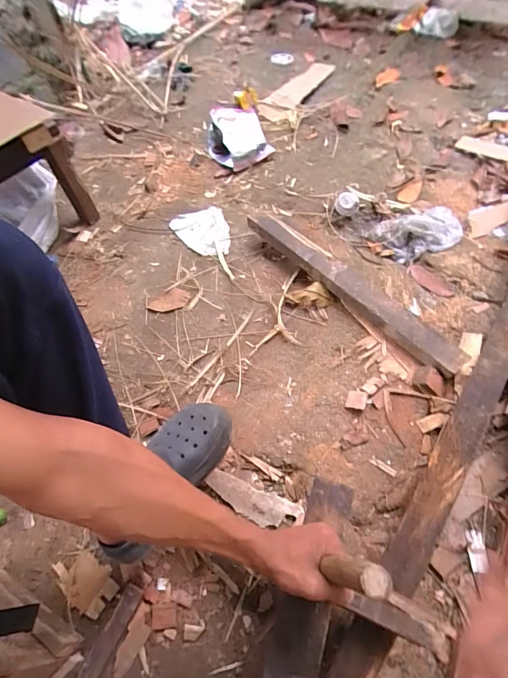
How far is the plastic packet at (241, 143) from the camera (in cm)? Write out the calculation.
Endpoints: (207, 149), (274, 149)
Actual size ≈ 23.0 cm
Size in the image = 274 − 207 = 67 px
Focal length ≈ 380 px
Depth = focal length × actual size / size in the image = 380 × 23.0 / 67 = 130.4 cm
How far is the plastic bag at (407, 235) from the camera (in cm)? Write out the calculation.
Endpoints: (357, 237), (461, 225)
Actual size ≈ 29.0 cm
Size in the image = √((461 − 357)² + (237 − 225)²) = 105 px
Depth = focal length × actual size / size in the image = 380 × 29.0 / 105 = 105.0 cm
